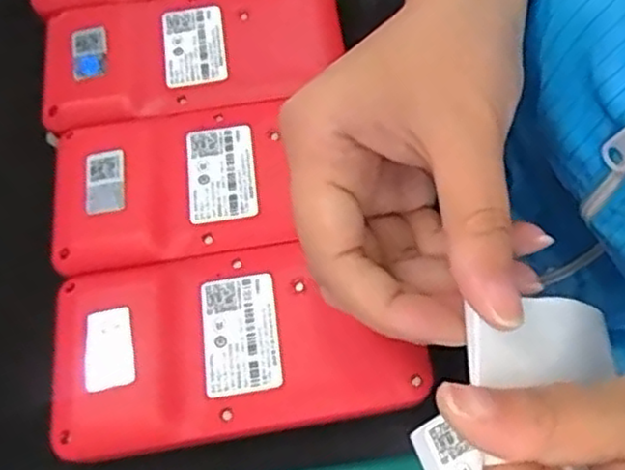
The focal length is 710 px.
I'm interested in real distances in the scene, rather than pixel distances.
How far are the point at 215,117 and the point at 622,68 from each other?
0.153 meters

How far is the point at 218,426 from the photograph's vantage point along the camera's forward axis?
9.18 inches

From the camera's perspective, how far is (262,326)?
243 mm

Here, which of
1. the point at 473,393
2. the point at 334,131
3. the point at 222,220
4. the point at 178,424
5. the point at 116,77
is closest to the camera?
the point at 473,393

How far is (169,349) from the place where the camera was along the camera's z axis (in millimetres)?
241

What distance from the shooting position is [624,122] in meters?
0.203

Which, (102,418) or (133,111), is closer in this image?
(102,418)

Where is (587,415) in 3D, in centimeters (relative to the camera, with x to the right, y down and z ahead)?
(6.6, 4.3, 16.7)

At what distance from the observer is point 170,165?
27.0cm

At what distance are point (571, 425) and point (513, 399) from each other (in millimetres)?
15

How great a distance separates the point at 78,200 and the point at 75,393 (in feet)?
0.227

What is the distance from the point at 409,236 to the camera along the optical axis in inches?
8.68

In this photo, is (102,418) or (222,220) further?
(222,220)

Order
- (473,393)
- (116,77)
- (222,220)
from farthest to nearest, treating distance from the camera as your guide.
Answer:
(116,77), (222,220), (473,393)

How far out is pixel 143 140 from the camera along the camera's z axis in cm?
27.5

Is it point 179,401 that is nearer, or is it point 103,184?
point 179,401

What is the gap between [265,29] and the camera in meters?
0.298

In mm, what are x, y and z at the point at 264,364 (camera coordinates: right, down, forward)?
(-15, 42, 238)

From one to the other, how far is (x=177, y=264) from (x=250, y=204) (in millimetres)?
34

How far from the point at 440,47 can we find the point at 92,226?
0.459ft

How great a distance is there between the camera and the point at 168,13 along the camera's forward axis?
0.302 m

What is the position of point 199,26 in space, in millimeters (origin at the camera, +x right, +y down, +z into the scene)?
(-47, -88, 298)

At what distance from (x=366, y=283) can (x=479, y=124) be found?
0.174 ft
